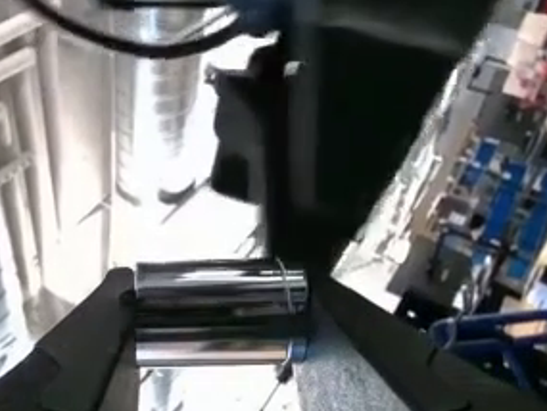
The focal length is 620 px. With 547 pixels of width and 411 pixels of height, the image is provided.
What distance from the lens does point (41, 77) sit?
293.3cm

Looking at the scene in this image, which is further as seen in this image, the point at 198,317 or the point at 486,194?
the point at 486,194

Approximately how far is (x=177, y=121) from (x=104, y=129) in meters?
0.435

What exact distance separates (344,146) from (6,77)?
117.51 inches

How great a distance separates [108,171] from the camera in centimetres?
362.9

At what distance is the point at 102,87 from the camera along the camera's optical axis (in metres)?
3.272

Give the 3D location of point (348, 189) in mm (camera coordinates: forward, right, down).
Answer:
(112, 12, -3)

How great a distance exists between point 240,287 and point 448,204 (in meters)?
4.857

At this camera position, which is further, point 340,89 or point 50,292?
point 50,292

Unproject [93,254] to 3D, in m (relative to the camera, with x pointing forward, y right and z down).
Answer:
(3.891, -1.165, 0.316)

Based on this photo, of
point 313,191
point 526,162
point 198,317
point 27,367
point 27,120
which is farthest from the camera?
point 526,162

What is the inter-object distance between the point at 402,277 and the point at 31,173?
2.752 metres

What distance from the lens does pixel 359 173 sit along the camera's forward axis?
11.2 cm

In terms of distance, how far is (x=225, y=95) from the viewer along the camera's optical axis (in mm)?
173

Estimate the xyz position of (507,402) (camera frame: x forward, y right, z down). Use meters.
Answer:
(0.067, 0.023, 0.020)

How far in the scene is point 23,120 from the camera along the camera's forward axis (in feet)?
9.804

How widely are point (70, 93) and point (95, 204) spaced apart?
825mm

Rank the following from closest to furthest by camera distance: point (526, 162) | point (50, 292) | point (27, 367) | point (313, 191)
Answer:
point (27, 367) < point (313, 191) < point (50, 292) < point (526, 162)

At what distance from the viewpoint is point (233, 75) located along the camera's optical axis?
6.79 inches

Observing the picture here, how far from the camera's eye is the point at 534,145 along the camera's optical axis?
4.780m

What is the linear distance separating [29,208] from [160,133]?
0.835m

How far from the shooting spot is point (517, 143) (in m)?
4.822

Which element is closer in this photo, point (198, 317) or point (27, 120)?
point (198, 317)
